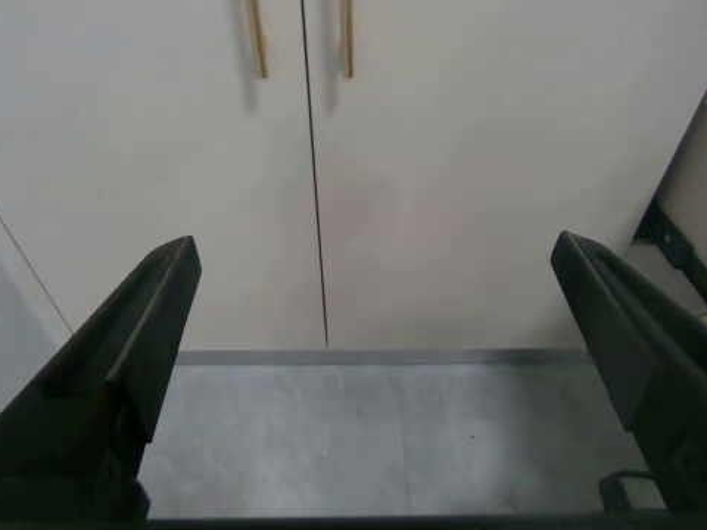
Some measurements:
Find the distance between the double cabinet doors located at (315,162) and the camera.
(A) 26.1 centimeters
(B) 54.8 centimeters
(B)
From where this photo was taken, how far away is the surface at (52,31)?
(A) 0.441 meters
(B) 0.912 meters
(A)
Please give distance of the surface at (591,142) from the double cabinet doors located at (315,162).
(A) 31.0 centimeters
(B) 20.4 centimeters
(A)
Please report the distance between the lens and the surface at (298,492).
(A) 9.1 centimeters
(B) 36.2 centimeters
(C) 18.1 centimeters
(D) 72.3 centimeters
(D)
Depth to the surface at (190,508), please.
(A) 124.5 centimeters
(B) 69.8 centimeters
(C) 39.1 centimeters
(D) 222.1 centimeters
(B)
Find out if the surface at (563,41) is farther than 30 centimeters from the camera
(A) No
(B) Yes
(B)
